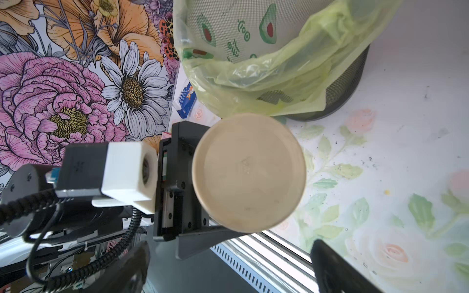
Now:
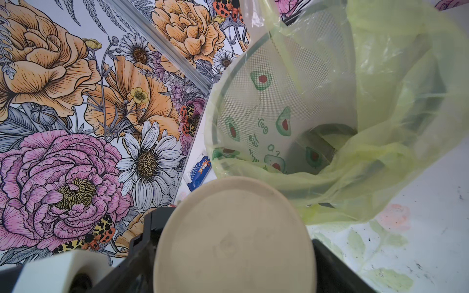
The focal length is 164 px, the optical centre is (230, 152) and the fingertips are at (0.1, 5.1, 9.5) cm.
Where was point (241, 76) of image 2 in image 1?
out of view
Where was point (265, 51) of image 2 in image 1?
out of view
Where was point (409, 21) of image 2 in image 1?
out of view
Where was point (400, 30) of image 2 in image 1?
out of view
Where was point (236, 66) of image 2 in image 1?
out of view
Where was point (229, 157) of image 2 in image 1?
[199, 57]
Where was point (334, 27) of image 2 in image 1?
out of view
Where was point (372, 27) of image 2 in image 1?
out of view
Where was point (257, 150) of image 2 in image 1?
[238, 60]
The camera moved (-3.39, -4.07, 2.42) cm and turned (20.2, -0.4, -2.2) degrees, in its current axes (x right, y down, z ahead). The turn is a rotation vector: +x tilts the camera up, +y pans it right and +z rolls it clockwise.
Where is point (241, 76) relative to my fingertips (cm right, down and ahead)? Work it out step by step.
Match in image 1: out of view, so can't triangulate
Depth by eye ≈ 26.8 cm
Right of the camera ≈ 1.8 cm
Down from the camera ≈ -11.7 cm
From the fingertips = (right, down, depth) − fingertips = (1.8, -11.7, 26.8) − (0.1, 5.1, 9.5) = (1.7, -16.8, 17.3) cm
Between the fingers? no
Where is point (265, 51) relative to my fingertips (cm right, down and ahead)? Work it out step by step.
Match in image 1: out of view, so can't triangulate
Depth by eye ≈ 25.8 cm
Right of the camera ≈ 5.5 cm
Down from the camera ≈ -14.9 cm
From the fingertips = (right, down, depth) − fingertips = (5.5, -14.9, 25.8) − (0.1, 5.1, 9.5) = (5.4, -20.0, 16.3) cm
Between the fingers? no
